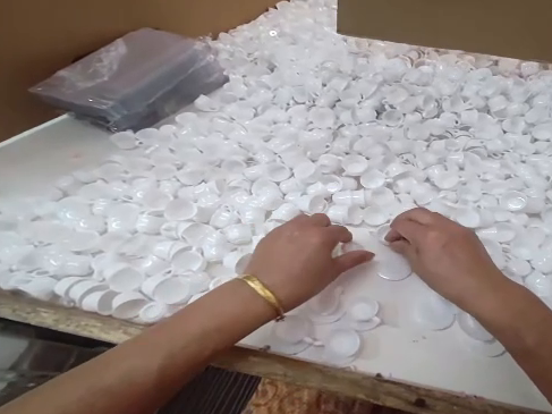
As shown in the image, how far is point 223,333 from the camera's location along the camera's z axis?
0.255m

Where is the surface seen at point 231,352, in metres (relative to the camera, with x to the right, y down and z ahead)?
(-0.033, 0.160, 0.322)

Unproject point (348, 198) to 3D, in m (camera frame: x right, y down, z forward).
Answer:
(0.084, -0.013, 0.405)

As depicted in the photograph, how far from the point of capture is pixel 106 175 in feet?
1.628

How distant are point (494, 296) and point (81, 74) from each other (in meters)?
0.586

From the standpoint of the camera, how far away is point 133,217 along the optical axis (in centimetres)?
44.0

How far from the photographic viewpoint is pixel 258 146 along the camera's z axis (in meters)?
0.482

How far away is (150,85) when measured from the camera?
51.6 cm

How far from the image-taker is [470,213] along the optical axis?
1.148 feet

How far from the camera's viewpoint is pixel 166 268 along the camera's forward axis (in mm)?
391

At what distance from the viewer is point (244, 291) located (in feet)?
0.905

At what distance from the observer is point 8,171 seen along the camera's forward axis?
559 mm

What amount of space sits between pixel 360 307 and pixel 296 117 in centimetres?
34.7

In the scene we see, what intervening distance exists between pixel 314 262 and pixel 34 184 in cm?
40.2

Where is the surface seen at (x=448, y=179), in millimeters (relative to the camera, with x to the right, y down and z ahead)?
(212, -44, 407)

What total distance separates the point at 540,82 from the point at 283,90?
378 mm

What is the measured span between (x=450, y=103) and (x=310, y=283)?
0.382 m

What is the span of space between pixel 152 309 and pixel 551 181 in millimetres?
477

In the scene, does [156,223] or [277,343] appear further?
[156,223]
